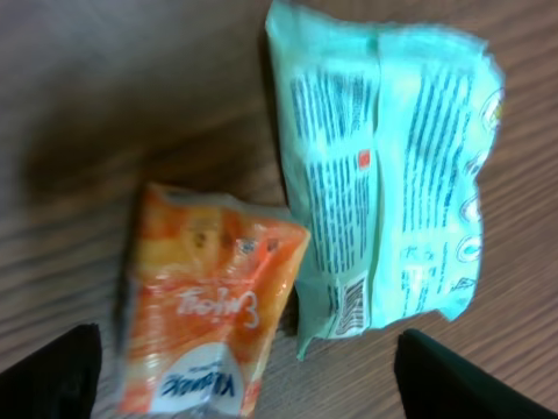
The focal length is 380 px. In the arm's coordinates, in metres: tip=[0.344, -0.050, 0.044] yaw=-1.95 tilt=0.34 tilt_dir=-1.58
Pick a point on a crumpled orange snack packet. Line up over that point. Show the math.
Crumpled orange snack packet: at (209, 307)
Where the gripper would land: (223, 291)
Offset right in the picture ≈ -0.004 m
Offset up in the picture ≈ -0.006 m
Picture right, in the arm's axes = (cos(yaw), sin(yaw)) = (cos(-1.95), sin(-1.95)) = (-0.370, -0.929)
Picture up, in the arm's axes = (-sin(yaw), cos(yaw)) = (0.929, -0.370)
Move = offset right * picture right + offset up * picture up = -0.004 * (-0.370, -0.929) + (-0.006) * (0.929, -0.370) = (-0.004, 0.006) m
Goal = tip + move = (0.344, -0.050) + (-0.004, 0.006) = (0.340, -0.044) m
Distance to move = sqrt((-0.004)^2 + 0.006^2) = 0.007 m
Lined up before the move (within 0.02 m)? 0.007 < 0.02, so yes
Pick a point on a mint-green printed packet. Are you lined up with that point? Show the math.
Mint-green printed packet: at (383, 175)
Where the gripper would land: (223, 291)
Offset right in the picture ≈ 0.058 m
Offset up in the picture ≈ 0.034 m
Picture right, in the arm's axes = (cos(yaw), sin(yaw)) = (cos(-1.95), sin(-1.95)) = (-0.370, -0.929)
Picture up, in the arm's axes = (-sin(yaw), cos(yaw)) = (0.929, -0.370)
Move = offset right * picture right + offset up * picture up = 0.058 * (-0.370, -0.929) + 0.034 * (0.929, -0.370) = (0.010, -0.066) m
Goal = tip + move = (0.344, -0.050) + (0.010, -0.066) = (0.354, -0.116) m
Distance to move = sqrt(0.010^2 + (-0.066)^2) = 0.067 m
Lined up (within 0.02 m)? 0.067 >= 0.02, so no
